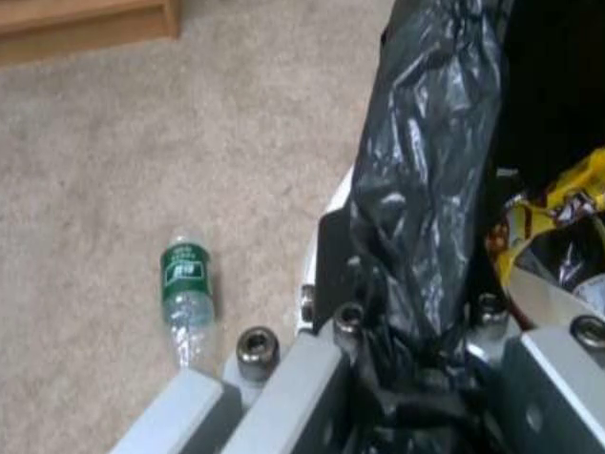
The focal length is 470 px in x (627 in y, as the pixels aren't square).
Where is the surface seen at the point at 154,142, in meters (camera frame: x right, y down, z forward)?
(-0.225, -0.096, 0.733)

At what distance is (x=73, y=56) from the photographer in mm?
894

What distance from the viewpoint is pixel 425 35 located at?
101mm

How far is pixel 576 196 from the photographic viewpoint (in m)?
0.23

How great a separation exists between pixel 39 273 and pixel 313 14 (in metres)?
0.58

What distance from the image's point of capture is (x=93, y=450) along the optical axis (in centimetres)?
47.6

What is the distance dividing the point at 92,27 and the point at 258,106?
0.37 metres

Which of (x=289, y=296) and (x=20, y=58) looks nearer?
(x=289, y=296)

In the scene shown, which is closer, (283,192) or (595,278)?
(595,278)

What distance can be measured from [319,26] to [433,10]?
81.2 centimetres

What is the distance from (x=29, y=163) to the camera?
2.418 ft

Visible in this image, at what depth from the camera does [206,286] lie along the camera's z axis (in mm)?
512

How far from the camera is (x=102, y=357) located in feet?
1.75

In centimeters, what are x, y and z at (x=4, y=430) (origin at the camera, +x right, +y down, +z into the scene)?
(-30.2, 15.5, 49.9)

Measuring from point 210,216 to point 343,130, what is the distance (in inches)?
8.60

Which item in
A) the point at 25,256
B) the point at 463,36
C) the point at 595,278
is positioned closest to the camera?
the point at 463,36

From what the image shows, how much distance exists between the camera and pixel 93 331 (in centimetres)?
55.2

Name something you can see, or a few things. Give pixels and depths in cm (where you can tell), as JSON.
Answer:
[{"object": "yellow wrapper", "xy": [581, 194], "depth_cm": 22.4}, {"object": "black bag liner", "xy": [427, 146]}]
